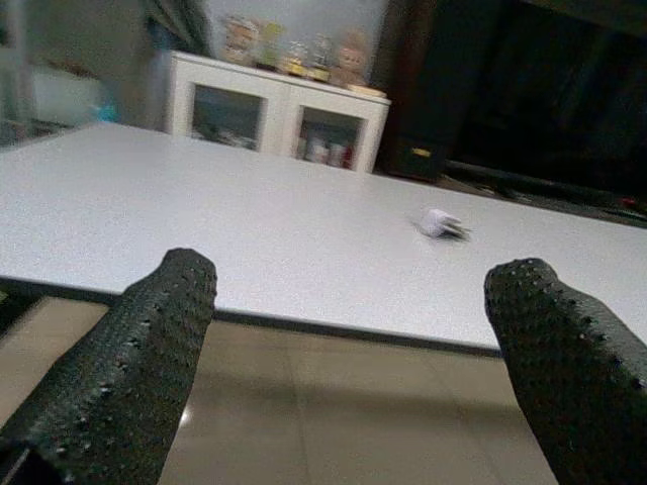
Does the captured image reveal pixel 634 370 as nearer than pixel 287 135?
Yes

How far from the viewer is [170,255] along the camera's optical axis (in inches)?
3.60

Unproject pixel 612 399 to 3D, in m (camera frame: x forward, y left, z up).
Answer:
(0.062, -0.044, -0.025)

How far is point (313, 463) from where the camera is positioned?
95.9 cm

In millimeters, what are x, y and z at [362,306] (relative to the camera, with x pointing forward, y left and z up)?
(408, -38, -69)

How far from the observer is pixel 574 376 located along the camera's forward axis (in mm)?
70

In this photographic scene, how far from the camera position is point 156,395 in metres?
0.066

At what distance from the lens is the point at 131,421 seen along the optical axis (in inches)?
2.32

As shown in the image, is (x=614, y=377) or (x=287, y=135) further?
(x=287, y=135)

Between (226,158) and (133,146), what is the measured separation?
0.175 meters

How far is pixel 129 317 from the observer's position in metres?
0.066

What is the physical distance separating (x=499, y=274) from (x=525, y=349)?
0.022m

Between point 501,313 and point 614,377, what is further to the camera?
point 501,313

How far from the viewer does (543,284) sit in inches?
3.26

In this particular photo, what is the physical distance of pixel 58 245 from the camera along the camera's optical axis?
0.395 m

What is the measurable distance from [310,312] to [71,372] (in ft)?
1.079

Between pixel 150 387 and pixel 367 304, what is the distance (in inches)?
14.18

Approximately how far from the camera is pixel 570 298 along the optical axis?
0.252 feet

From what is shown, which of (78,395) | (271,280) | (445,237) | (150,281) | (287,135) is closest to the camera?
(78,395)

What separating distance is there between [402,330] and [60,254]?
33.1 cm

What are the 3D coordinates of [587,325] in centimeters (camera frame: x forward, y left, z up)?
(7.0, -4.6, -1.5)

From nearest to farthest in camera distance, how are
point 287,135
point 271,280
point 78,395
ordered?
1. point 78,395
2. point 271,280
3. point 287,135
